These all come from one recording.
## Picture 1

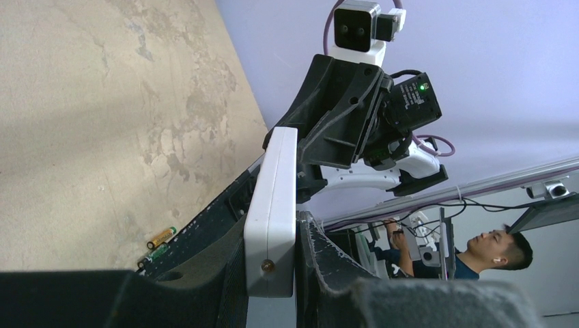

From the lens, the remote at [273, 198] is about 0.128 m away.
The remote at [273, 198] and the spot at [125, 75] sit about 0.361 m from each other.
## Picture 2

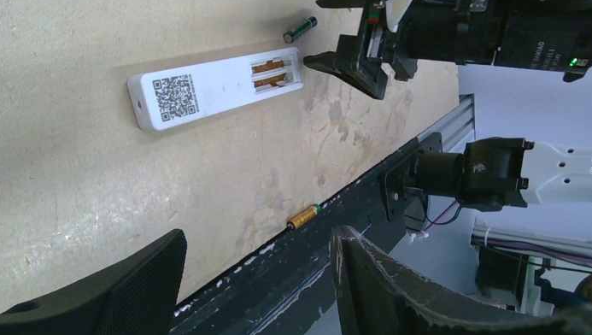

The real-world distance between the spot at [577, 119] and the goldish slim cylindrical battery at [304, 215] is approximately 0.579 m.
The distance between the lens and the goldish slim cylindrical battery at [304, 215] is 0.359 m.
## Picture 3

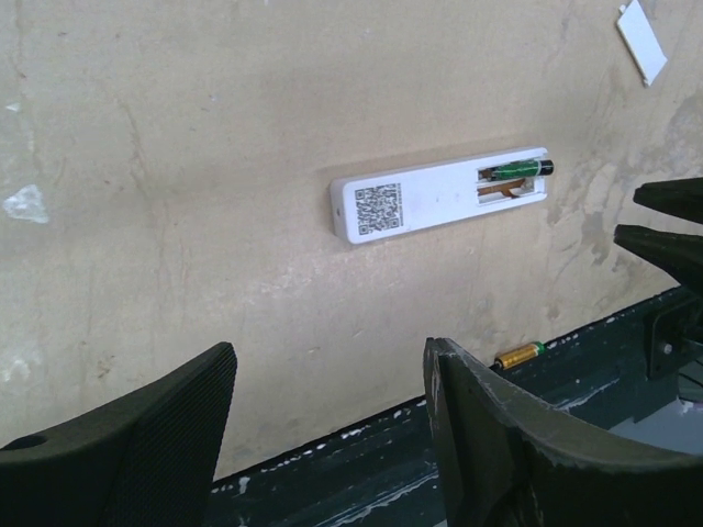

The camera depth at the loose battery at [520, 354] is 0.360 m.
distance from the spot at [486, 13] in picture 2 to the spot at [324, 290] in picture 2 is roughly 0.293 m
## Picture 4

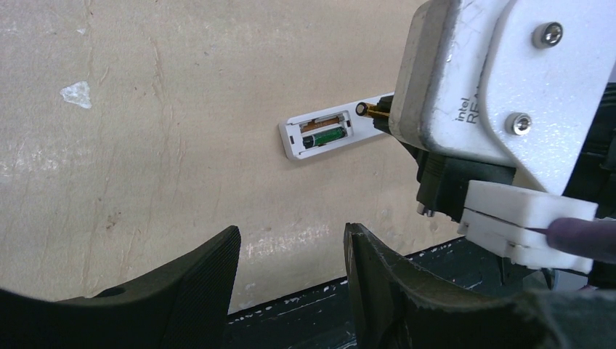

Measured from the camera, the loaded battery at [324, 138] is 0.270 m away.
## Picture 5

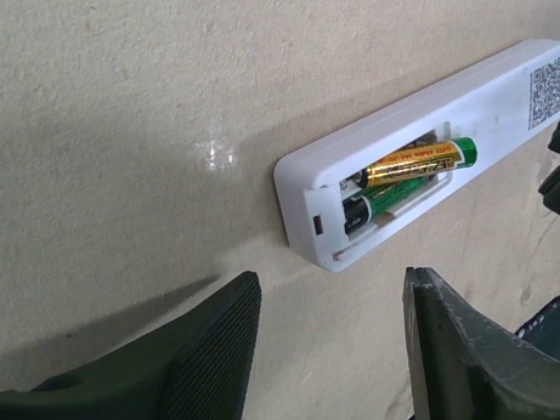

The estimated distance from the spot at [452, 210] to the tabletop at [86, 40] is 0.163 m.
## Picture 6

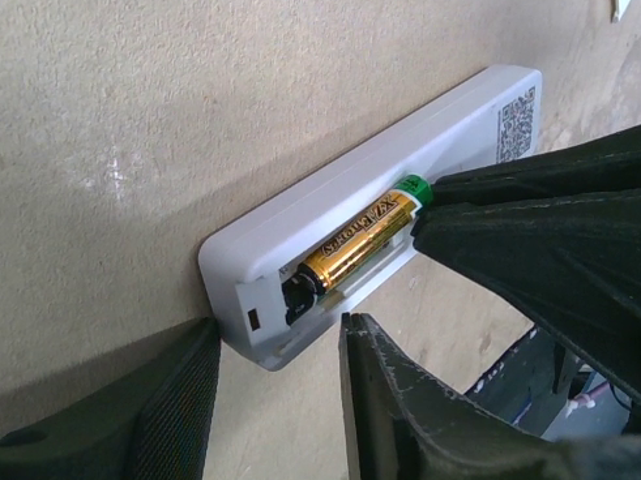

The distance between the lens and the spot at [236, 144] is 0.138 m.
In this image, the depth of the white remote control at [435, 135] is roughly 0.170 m.
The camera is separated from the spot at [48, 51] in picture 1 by 0.297 m.
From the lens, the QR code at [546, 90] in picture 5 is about 0.204 m away.
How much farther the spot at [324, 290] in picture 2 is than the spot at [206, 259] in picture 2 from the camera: 0.111 m.
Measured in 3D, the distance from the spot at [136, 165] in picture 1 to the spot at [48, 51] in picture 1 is 0.144 m.
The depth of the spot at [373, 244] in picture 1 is 1.857 m.
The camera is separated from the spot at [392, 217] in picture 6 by 0.156 m.
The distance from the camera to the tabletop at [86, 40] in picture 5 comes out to 0.119 m.
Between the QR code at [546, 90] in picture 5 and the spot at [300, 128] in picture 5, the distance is 0.116 m.
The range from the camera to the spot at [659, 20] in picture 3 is 0.350 m.
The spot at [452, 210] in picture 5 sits 0.226 m from the camera.
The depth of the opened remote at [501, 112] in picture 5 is 0.188 m.
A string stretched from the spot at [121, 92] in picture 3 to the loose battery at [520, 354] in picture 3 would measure 0.313 m.
